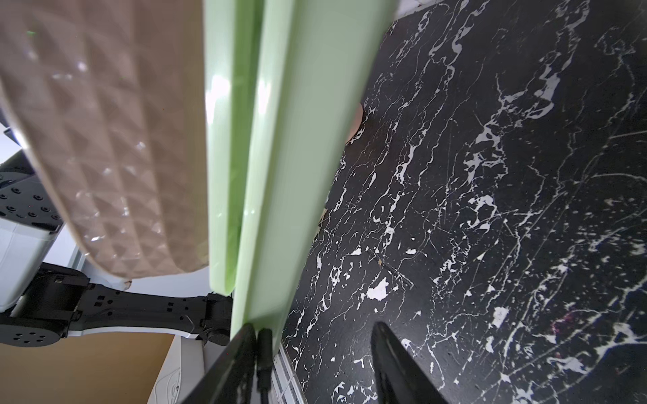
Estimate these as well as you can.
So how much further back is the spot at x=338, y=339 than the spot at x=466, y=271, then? 110 mm
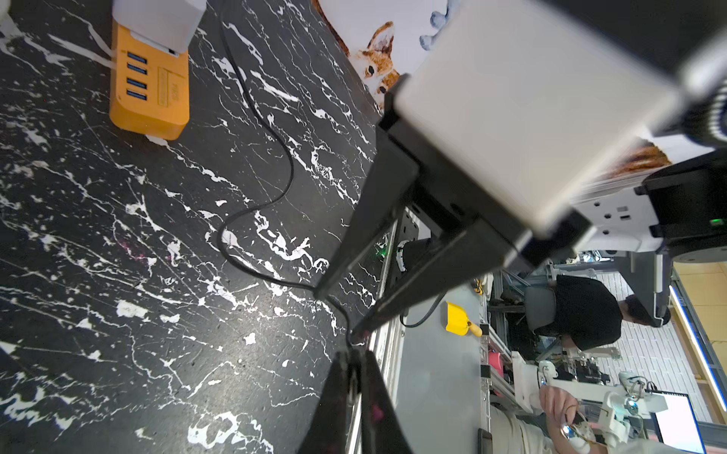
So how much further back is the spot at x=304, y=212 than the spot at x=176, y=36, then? 130 mm
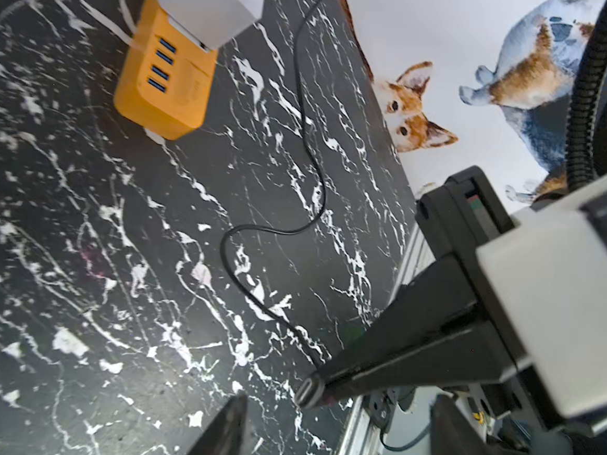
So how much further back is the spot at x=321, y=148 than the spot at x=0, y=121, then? 227 mm
